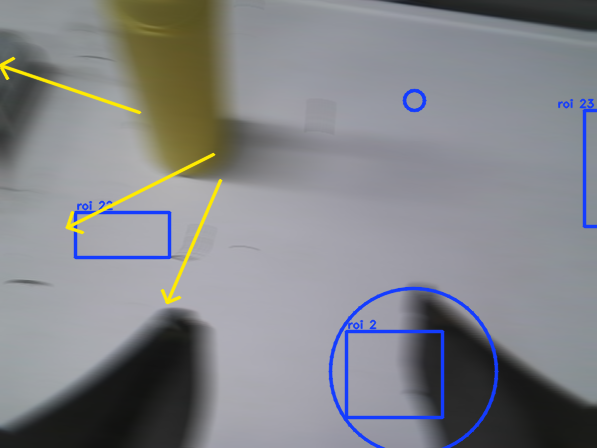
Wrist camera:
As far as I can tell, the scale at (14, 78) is 36.0 cm from the camera.
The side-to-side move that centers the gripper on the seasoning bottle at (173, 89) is 7.9 cm left.
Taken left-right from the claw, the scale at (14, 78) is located 22.3 cm left.
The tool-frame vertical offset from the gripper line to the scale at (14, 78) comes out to 4.2 cm up.
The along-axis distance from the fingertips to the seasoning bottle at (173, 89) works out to 19.1 cm.
